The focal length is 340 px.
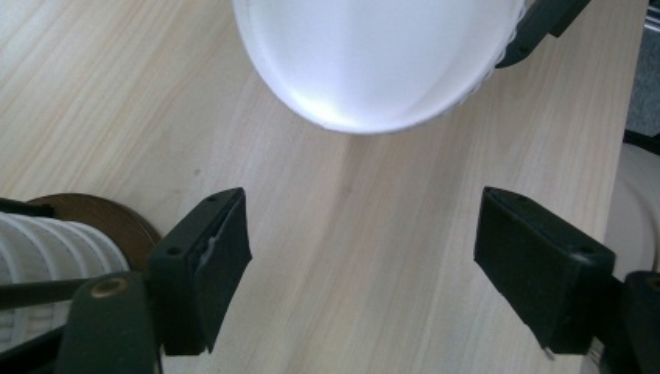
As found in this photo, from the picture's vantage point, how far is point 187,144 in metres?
0.192

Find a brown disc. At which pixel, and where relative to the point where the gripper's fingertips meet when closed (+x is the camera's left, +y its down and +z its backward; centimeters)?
[105,217], offset (12.3, 0.8, -5.6)

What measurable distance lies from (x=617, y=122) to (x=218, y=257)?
9.93 inches

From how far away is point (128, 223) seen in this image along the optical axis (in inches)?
6.66

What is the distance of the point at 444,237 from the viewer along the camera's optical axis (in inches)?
7.45

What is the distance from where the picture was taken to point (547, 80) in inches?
8.44

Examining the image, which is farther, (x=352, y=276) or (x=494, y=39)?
(x=352, y=276)

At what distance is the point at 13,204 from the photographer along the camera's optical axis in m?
0.147

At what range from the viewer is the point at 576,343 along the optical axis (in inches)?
2.64

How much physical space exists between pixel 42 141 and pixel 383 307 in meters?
0.210

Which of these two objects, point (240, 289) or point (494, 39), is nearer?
point (494, 39)

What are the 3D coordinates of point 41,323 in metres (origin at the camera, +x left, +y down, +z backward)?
(0.081, 0.038, -0.094)

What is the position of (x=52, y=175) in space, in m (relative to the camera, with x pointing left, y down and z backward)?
(0.153, -0.007, -0.184)

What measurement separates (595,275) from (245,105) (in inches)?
7.16

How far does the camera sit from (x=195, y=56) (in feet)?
0.672

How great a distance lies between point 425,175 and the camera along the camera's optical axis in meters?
0.196

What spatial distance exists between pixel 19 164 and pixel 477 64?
0.232 meters

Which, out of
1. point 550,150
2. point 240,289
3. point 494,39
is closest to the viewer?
point 494,39
